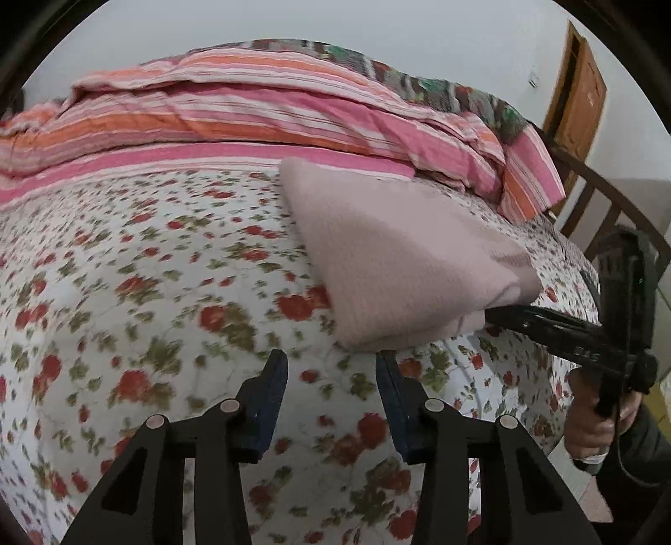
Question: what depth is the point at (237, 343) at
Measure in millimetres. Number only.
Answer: 136

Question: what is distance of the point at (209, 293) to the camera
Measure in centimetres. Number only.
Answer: 15.3

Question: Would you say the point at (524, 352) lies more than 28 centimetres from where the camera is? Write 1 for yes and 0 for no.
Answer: 0

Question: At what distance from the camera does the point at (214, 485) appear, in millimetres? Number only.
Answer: 44

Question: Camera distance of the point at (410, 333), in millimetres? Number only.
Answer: 149

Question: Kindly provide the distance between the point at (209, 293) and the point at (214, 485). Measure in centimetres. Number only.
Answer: 12.9

